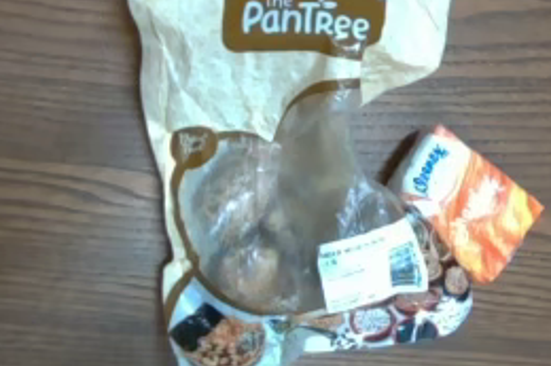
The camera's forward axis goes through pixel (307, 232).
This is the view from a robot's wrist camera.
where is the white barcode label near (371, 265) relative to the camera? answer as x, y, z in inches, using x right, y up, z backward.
(1.2, -0.6, -12.1)

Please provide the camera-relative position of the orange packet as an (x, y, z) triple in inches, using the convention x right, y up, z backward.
(2.9, 0.9, -13.6)

